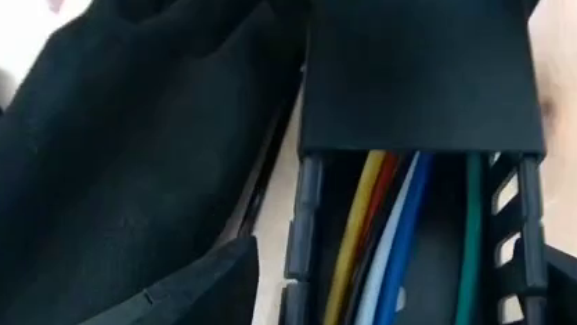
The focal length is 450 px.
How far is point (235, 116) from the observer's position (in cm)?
14.0

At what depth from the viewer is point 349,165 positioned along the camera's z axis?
11.2cm

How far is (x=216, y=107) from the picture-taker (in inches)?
5.59

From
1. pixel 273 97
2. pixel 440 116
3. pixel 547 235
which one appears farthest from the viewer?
pixel 273 97

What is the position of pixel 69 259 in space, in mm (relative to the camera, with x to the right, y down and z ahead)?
(-58, 26, 129)

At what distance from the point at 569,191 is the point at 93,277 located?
137mm

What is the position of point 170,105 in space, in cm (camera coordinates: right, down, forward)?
(-3.5, -1.7, 14.5)

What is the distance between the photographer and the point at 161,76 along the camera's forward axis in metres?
0.148

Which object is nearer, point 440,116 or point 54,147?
point 440,116

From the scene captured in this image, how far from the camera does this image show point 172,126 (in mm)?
142

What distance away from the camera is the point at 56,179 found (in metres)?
0.134

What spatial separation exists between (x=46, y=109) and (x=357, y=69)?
9.1 centimetres

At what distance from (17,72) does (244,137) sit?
9.7 centimetres

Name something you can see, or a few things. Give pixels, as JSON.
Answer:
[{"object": "thin coloured cables", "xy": [381, 273]}]

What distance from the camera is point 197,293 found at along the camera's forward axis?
0.074m

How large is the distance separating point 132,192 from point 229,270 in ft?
0.196

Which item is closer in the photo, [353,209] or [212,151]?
[353,209]

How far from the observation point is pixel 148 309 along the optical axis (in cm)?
7.0
